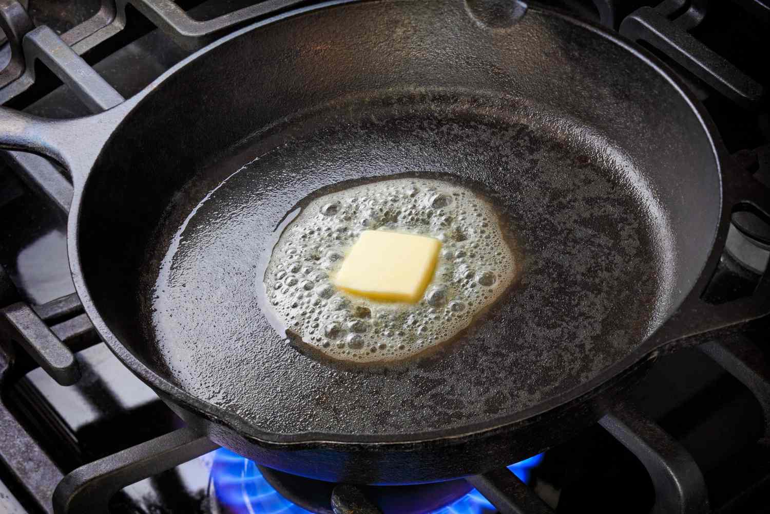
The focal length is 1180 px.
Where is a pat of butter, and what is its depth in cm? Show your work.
Pixel: (389, 265)
Endpoints: (334, 276), (437, 257)
Span in pixels = sqrt((437 - 334)^2 + (276 - 257)^2) = 105 px
True span ≈ 4.6 cm
Distance from the camera = focal length * true span / span in pixels = 1180 * 4.6 / 105 = 51.7 cm
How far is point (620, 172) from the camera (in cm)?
56.8
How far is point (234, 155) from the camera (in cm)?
58.8
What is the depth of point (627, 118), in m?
0.573
